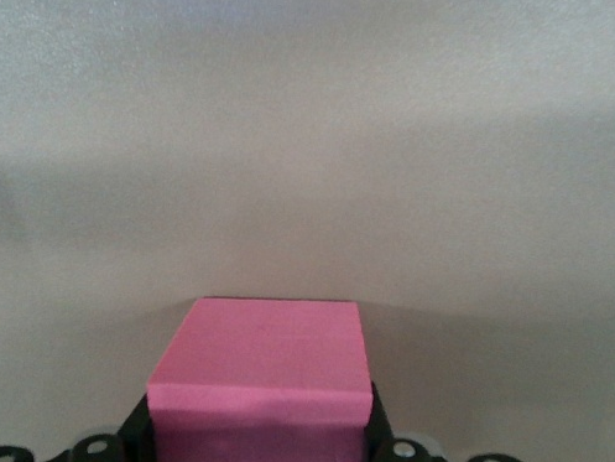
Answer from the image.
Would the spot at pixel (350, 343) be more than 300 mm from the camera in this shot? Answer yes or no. no
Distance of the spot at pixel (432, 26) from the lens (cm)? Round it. 15 cm
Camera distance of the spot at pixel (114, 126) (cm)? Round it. 16 cm
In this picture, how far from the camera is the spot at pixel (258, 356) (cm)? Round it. 14 cm
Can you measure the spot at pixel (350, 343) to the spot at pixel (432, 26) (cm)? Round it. 10 cm
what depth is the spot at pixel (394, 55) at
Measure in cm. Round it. 15 cm
